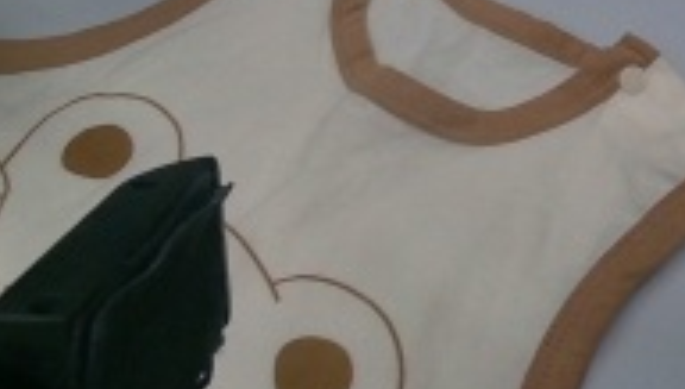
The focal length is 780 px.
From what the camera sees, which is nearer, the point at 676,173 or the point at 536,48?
the point at 676,173

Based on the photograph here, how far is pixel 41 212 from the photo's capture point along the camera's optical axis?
253mm

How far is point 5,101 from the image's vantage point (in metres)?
0.286

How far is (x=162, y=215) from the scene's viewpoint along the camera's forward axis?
0.274 feet

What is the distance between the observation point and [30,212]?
0.253 metres

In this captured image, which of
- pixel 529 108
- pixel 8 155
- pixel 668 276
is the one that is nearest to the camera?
pixel 668 276

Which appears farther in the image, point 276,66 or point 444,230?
point 276,66

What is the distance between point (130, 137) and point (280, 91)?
0.051 m

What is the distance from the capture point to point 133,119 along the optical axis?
0.886 ft

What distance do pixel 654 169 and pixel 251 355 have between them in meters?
0.125

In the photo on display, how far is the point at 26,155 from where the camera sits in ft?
0.880

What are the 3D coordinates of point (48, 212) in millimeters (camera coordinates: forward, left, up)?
(252, 89, -5)

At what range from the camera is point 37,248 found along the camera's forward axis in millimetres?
244

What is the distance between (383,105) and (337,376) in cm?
9.1

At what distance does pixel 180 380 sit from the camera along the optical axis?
0.082m

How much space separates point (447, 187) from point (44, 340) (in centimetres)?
17.4

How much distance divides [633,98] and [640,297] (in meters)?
0.068

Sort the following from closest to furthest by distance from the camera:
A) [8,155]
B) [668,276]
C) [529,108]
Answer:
[668,276]
[529,108]
[8,155]

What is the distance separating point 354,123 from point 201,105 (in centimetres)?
5.5

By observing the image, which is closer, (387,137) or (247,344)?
(247,344)

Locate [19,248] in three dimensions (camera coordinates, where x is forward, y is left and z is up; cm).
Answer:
(24.5, 9.5, -1.5)

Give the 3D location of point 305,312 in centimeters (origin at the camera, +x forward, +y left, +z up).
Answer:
(21.4, 0.9, -3.1)

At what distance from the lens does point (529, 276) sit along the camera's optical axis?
20.8 centimetres
